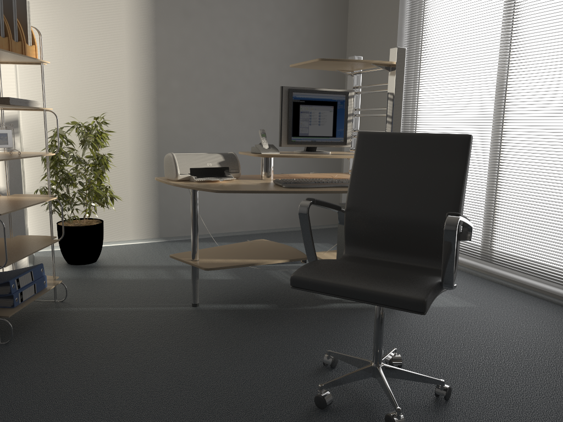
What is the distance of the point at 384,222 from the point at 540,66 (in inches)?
76.1

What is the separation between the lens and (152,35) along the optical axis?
4154mm

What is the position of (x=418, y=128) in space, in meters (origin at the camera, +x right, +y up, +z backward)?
(1.19, 0.71, -4.23)

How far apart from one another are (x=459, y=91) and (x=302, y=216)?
250 centimetres

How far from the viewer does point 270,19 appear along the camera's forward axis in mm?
4595

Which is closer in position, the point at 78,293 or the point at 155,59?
the point at 78,293

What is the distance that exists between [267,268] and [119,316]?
1.27 m

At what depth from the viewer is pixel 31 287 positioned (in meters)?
2.58

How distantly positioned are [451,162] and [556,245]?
164cm

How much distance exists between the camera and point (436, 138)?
2015 mm

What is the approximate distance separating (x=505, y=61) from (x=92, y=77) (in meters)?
3.17

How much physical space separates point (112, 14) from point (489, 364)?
3.73 m

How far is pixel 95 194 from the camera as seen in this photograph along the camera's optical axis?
3.70 meters

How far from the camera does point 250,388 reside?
1997 millimetres

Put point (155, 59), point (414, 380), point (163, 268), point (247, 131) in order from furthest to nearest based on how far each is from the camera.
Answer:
point (247, 131) > point (155, 59) > point (163, 268) > point (414, 380)

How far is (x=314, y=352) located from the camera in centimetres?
233

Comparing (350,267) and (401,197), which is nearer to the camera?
(350,267)

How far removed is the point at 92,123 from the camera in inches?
143

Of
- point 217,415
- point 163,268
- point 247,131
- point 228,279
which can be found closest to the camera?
point 217,415

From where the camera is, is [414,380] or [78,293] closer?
[414,380]

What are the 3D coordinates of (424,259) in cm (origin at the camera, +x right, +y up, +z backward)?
(59, -20, -202)

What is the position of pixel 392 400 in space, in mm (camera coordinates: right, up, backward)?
(405, -692, -1782)

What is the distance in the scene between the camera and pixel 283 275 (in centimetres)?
353
